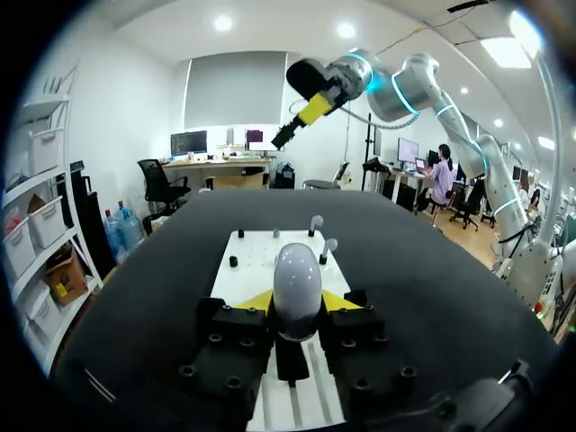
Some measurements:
how far away is the spot at 374,203 from the camera in this shot
I need it in m. Just the number. -> 0.56
What's the length of the vector from the spot at 372,136 to the spot at 162,148 in m? Just the number. -> 3.14
Tell me how far into the scene the spot at 164,144 sits, measured from the camera. I need it in m. Just the number. -> 2.21
Estimate how far the spot at 405,274 lies from the spot at 374,203 in the physical scene. I need it in m. Just the number. -> 0.36
What distance separates the spot at 422,178 from the camera in m? Just the number. -> 2.09
If I drew a straight line from the spot at 164,144 to the spot at 241,220, how long would it be in m? Just the number. -> 2.87
Is distance camera to the spot at 405,274 smaller than 0.4 m? -> yes
